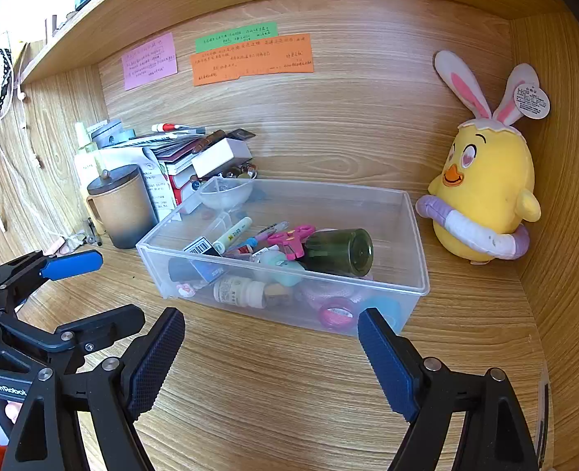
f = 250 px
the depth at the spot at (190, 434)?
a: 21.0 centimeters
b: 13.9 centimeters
b
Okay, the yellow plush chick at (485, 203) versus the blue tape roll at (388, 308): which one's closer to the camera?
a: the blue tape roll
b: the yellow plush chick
a
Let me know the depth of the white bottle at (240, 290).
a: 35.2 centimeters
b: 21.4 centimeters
b
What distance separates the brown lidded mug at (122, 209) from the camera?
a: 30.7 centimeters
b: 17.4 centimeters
a
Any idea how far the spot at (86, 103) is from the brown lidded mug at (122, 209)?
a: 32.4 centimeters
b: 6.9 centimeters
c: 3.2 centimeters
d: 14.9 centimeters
a
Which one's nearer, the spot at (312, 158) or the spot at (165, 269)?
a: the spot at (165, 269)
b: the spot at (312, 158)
a
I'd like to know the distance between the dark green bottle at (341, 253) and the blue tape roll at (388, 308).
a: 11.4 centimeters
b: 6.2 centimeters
b
